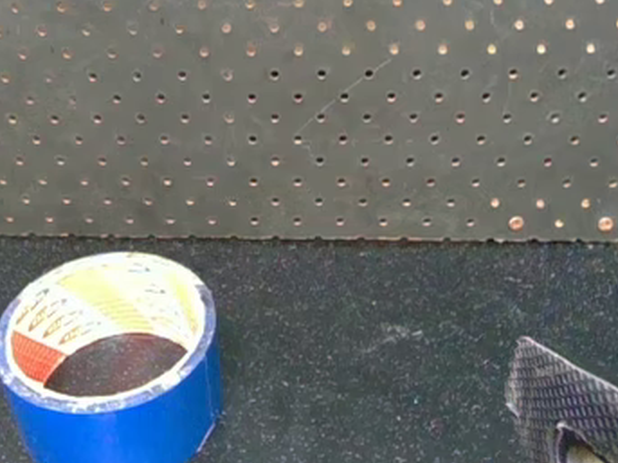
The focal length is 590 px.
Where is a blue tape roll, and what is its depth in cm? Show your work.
Pixel: (101, 440)
Opposite edges: (0, 378), (216, 361)
Size in pixels = √((216 - 0)² + (378 - 361)²) = 217 px
Real size ≈ 8.2 cm
Depth = focal length · real size / size in pixels = 590 · 8.2 / 217 = 22.3 cm
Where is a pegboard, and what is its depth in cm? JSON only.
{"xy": [339, 36], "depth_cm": 31.8}
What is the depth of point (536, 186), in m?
0.340
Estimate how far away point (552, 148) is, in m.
0.332
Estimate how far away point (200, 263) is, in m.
0.350
